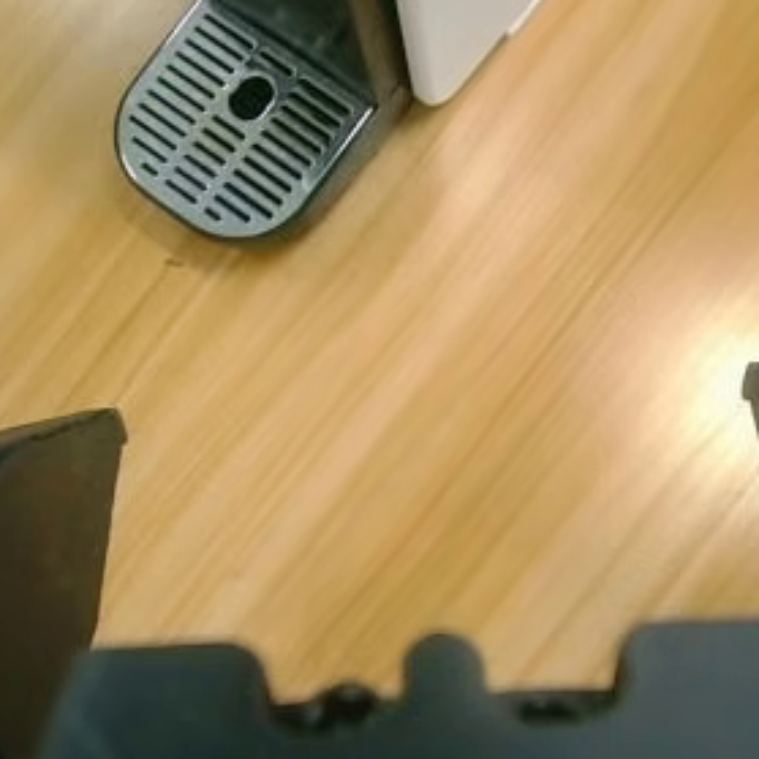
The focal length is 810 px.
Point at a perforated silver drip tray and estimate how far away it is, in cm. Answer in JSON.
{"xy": [235, 131], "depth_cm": 30.1}
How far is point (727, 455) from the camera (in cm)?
30.0
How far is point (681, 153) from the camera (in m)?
0.313
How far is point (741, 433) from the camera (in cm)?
30.0
